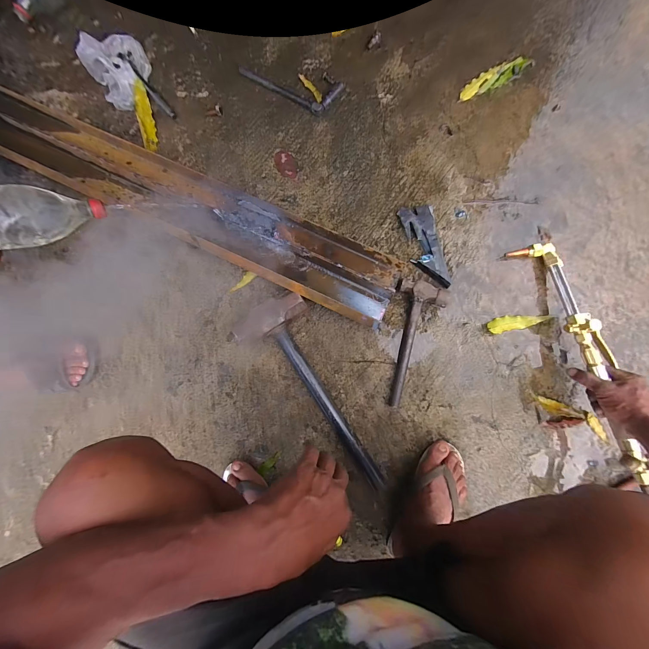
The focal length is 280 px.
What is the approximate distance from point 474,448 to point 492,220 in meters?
0.48

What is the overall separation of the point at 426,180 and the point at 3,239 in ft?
2.42

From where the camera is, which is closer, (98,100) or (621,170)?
(621,170)

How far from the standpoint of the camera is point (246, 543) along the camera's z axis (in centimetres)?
22.0

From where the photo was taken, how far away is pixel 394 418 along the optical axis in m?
0.58

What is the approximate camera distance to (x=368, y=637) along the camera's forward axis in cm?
23.2

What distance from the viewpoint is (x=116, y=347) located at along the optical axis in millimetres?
633

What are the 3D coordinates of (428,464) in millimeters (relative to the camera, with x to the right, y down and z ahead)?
(200, 269, 540)

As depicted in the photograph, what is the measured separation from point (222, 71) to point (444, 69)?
0.50 meters

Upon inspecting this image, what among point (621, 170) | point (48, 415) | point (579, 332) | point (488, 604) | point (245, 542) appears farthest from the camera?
point (48, 415)

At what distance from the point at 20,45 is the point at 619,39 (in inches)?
53.46

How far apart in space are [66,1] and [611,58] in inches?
47.96

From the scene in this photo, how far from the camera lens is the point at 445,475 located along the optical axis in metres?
0.53

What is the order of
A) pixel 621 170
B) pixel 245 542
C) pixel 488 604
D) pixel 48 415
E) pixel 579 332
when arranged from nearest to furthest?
pixel 245 542 → pixel 488 604 → pixel 579 332 → pixel 621 170 → pixel 48 415

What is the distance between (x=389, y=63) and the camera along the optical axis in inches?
24.74

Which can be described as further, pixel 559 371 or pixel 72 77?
pixel 72 77

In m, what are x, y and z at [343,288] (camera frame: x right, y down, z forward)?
(0.039, -0.073, 0.563)

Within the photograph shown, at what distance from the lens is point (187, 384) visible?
24.33 inches

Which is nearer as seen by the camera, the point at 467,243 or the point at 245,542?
the point at 245,542

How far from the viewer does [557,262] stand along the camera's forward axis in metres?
0.56

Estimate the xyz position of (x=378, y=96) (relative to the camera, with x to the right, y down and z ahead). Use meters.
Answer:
(0.121, -0.509, 0.623)

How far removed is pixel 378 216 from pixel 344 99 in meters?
0.28

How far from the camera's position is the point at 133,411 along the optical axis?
0.64m
